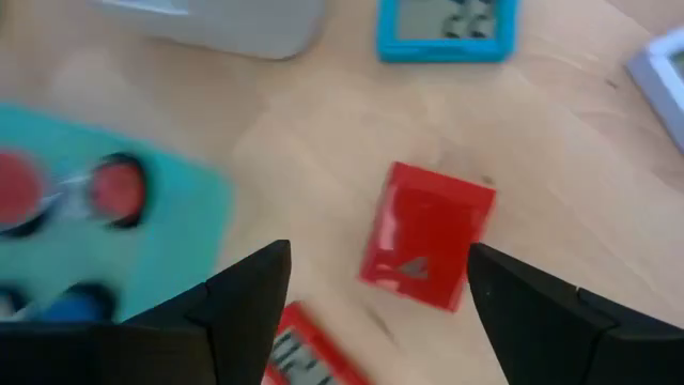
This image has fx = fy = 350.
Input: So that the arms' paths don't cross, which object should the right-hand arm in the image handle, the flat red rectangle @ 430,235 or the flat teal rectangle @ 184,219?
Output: The flat red rectangle
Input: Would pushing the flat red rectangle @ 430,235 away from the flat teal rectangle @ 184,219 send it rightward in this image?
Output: Yes
